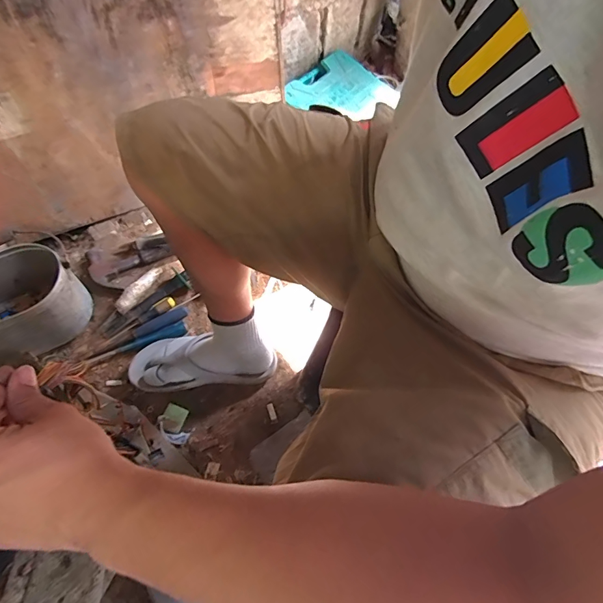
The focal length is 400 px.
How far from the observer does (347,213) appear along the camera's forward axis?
0.42 m

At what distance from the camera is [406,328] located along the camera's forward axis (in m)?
0.35

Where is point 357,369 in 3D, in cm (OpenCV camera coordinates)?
(4.9, 6.0, 35.1)

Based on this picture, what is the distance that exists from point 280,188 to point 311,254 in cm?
8.2

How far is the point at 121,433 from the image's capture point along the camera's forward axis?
21.86 inches

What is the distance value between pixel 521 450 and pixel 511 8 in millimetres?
247

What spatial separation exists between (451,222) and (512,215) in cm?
6.4

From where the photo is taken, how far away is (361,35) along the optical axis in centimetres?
135.5

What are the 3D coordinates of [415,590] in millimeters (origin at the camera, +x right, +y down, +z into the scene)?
(45, 114, 159)

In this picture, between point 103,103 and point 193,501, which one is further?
point 103,103

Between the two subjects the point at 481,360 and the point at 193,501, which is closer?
the point at 193,501

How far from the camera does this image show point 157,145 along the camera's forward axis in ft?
1.33

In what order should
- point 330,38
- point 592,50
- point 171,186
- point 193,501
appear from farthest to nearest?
1. point 330,38
2. point 171,186
3. point 193,501
4. point 592,50

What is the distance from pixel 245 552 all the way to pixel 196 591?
0.03 m

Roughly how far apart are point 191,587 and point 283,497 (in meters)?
0.06

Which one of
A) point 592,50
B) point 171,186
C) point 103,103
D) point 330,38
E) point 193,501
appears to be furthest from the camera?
point 330,38

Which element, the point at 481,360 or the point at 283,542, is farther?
the point at 481,360

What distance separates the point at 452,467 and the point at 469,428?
0.03 m

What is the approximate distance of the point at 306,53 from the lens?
1.19m

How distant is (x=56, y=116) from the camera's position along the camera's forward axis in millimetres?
813

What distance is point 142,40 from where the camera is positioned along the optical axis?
0.81m

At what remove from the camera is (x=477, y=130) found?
8.34 inches

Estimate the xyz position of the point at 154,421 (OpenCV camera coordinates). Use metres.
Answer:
(-0.273, 0.222, 0.737)
